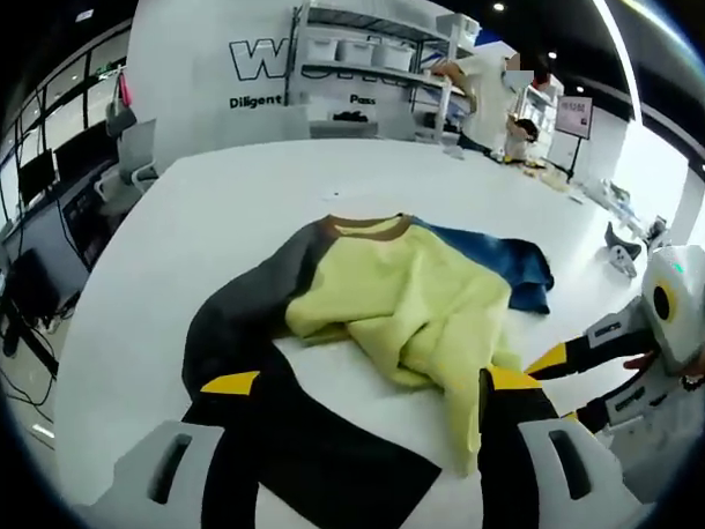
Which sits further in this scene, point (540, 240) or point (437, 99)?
point (437, 99)

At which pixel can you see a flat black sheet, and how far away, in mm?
[334,461], 124 mm

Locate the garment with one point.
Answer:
(392, 305)

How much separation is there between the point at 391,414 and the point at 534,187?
107.3cm

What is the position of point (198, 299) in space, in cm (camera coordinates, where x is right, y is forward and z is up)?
(-17.3, 23.3, -3.9)

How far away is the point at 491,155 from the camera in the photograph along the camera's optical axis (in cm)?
109.3

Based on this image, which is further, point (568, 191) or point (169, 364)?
point (568, 191)

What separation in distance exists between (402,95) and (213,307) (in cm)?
313.0

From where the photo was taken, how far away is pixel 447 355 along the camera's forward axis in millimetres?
162

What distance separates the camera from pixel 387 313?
0.211m

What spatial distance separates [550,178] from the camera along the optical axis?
1.048m

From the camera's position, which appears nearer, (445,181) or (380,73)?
(445,181)

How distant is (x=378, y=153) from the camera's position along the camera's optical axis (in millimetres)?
791

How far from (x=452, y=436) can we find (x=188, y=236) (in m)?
0.420

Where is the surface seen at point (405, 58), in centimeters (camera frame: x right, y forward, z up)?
(43.8, 155.6, 182.0)

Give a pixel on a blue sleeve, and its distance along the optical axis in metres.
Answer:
(507, 265), 0.319 metres

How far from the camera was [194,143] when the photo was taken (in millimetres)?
1845

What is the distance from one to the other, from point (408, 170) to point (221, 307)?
2.052ft

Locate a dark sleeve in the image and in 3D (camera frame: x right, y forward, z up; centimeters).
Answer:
(236, 322), at (-9.1, 17.3, -4.5)

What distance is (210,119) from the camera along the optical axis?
5.882 ft

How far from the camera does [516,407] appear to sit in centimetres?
6.4
